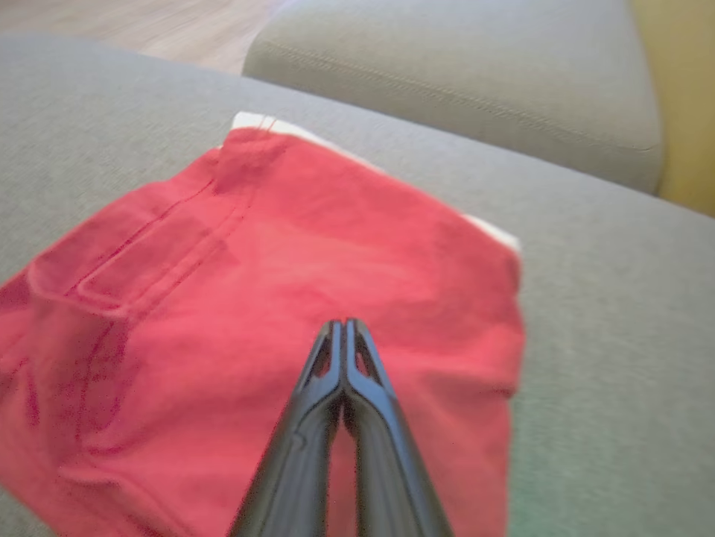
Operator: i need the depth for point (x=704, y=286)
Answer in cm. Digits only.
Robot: 20.1
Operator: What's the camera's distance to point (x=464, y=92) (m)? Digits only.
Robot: 0.446
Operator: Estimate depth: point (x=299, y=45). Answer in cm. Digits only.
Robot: 48.1
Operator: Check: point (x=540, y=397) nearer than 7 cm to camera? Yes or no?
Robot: No
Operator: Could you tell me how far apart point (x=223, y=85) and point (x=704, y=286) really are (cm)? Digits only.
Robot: 36.8
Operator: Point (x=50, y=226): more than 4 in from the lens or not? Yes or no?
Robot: Yes
